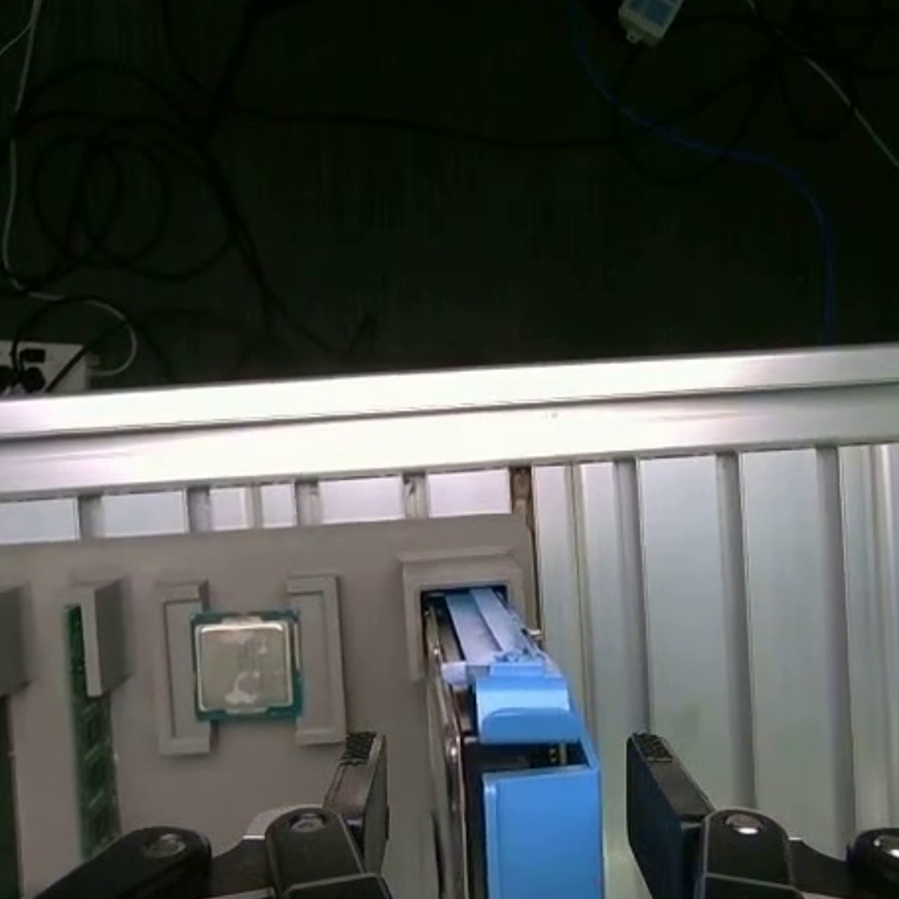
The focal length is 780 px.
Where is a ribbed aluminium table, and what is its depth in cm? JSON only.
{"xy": [817, 572], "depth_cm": 30.0}
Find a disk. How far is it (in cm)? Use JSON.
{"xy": [524, 828], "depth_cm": 13.4}
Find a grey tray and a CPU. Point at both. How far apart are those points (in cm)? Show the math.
Grey tray: pixel (48, 572), depth ≈ 27.5 cm
CPU: pixel (245, 668), depth ≈ 26.8 cm
Gap in the image plane ≈ 7.9 cm
Depth gap = 27.5 - 26.8 = 0.7 cm
Distance = sqrt(gap in the image plane^2 + depth gap^2) = sqrt(7.9^2 + 0.7^2) = 7.9 cm
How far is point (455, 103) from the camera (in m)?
1.12
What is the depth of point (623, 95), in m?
1.13
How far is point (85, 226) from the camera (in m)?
1.10
